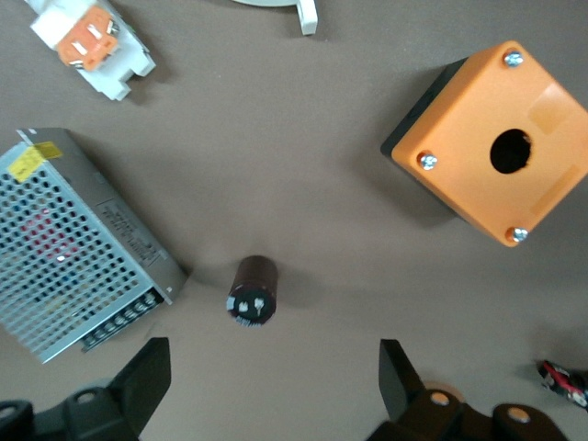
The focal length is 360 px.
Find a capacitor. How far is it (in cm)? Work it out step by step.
Position in the image: (253, 289)
Edge pixels: (231, 288), (277, 292)
Span in pixels = sqrt((277 - 231)^2 + (292 - 288)^2) = 46 px
Physical span: about 2.8 cm
Depth = focal length * physical span / span in pixels = 360 * 2.8 / 46 = 21.9 cm
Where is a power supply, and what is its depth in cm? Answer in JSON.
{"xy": [69, 238], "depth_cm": 20.8}
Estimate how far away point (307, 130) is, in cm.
23.1
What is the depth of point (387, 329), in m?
0.272
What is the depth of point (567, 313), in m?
0.271
